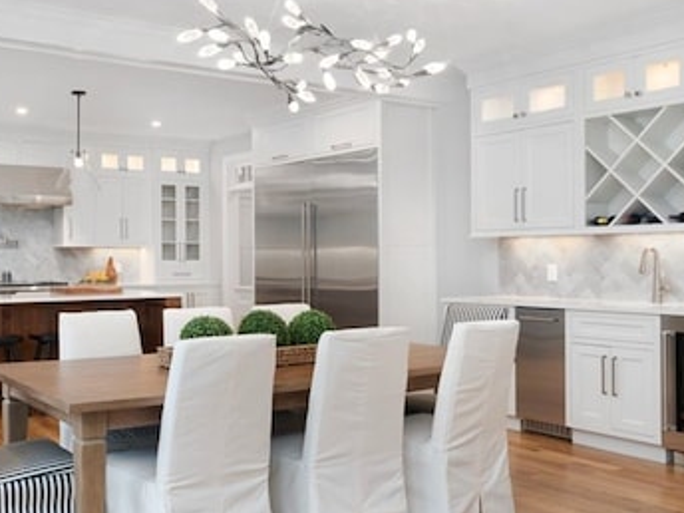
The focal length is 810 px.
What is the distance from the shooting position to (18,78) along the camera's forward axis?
585cm

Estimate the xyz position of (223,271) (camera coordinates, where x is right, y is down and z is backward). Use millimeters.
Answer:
(-1343, 170, -9050)

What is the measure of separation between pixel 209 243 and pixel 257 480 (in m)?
6.74

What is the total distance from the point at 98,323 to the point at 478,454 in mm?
1809

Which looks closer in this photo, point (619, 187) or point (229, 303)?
point (619, 187)

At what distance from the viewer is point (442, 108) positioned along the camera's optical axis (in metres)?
6.41

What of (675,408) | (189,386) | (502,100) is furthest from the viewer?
(502,100)

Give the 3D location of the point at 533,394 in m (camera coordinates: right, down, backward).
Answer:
(1.25, 0.91, -5.59)

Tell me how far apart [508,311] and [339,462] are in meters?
2.84

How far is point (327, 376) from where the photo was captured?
2916mm

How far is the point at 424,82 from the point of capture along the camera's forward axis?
6201mm

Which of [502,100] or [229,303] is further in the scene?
[229,303]

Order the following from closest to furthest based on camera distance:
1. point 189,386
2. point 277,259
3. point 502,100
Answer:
point 189,386 → point 502,100 → point 277,259

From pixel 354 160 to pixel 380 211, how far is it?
53cm

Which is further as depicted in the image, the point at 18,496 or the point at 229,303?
the point at 229,303

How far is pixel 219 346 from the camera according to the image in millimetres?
2578

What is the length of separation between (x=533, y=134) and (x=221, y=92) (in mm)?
2417

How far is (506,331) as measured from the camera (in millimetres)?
3399

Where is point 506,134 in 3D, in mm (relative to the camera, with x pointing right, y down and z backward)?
(1139, -866, -5942)

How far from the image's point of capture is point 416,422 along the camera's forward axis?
3.61 metres

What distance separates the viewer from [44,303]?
247 inches

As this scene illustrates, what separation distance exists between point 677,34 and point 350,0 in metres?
1.96

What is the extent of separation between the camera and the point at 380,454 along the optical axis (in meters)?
3.13
